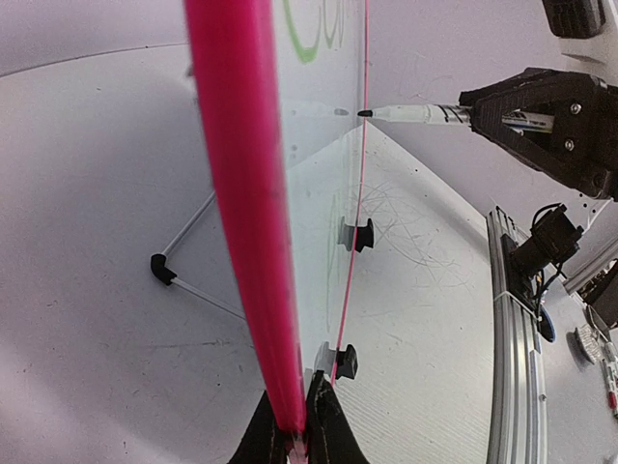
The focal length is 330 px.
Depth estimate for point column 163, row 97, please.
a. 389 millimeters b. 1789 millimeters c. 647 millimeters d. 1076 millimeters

a

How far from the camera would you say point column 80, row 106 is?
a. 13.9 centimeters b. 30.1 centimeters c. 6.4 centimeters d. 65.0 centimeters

b

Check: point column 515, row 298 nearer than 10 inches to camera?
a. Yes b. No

b

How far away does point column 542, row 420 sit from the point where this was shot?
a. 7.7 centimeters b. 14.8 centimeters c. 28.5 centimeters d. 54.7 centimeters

c

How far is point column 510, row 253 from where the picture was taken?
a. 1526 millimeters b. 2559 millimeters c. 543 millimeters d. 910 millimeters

c

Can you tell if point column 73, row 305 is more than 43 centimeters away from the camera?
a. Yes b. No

b

